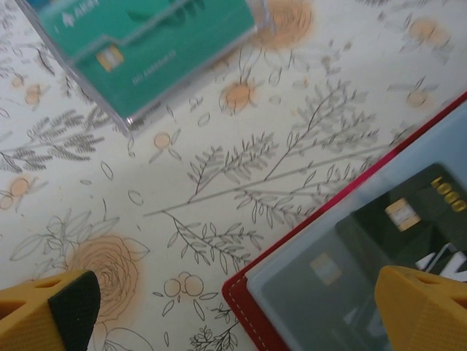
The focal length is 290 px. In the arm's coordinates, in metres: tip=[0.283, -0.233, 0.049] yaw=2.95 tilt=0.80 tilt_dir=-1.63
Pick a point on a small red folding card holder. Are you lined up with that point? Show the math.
Small red folding card holder: pixel (255, 322)
Going straight down, the gripper lands at: (247, 282)
Gap right in the picture ≈ 0.003 m
Gap up in the picture ≈ -0.017 m
Picture right, in the arm's axes = (cos(yaw), sin(yaw)) = (cos(2.95), sin(2.95)) = (-0.982, 0.190)
Picture up, in the arm's axes = (-sin(yaw), cos(yaw)) = (-0.190, -0.982)
Move = gap right × picture right + gap up × picture up = 0.003 × (-0.982, 0.190) + (-0.017) × (-0.190, -0.982) = (0.000, 0.017) m
New position = tip + move = (0.283, -0.233) + (0.000, 0.017) = (0.283, -0.216) m
Length of the move = √(0.000² + 0.017²) = 0.017 m
Lined up (within 0.02 m)? 0.017 < 0.02, so yes
